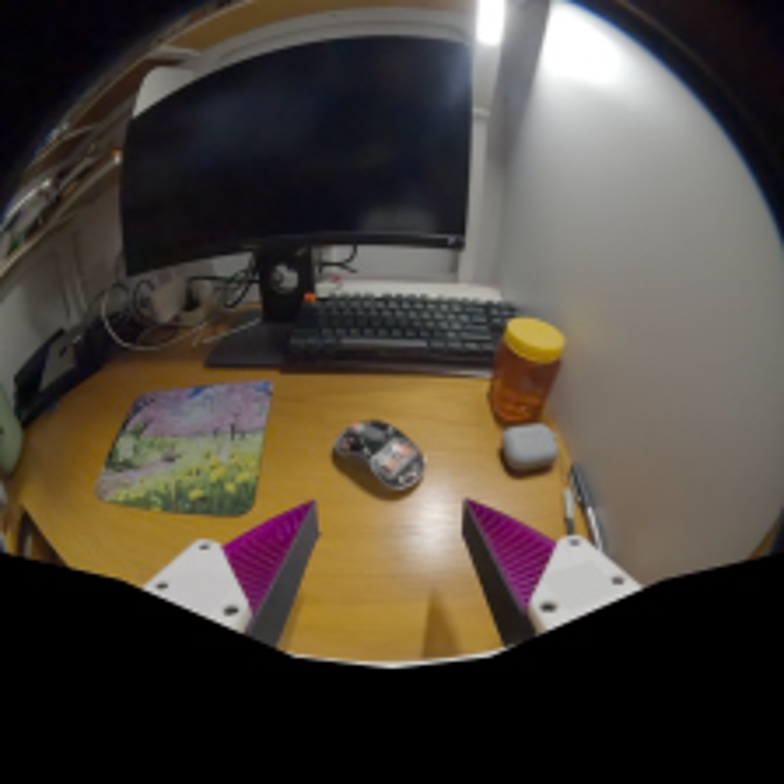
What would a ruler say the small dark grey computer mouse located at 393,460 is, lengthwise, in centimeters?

I'd say 8.6 cm.

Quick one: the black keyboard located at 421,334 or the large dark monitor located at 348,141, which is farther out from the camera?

It's the black keyboard.

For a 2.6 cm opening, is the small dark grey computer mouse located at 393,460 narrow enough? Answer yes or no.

No

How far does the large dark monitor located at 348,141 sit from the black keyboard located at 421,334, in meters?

Just about 0.285 m.

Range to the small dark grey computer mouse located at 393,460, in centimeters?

I'd estimate 29.4 cm.

